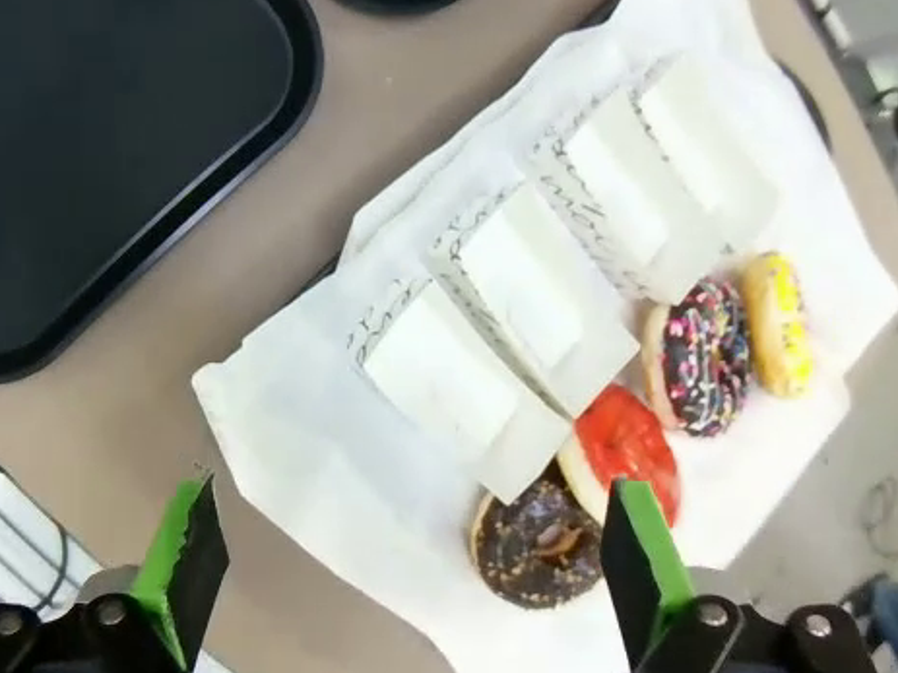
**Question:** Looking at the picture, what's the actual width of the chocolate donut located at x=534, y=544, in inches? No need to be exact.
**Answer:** 2 inches

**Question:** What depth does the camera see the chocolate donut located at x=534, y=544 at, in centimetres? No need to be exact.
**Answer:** 32 centimetres

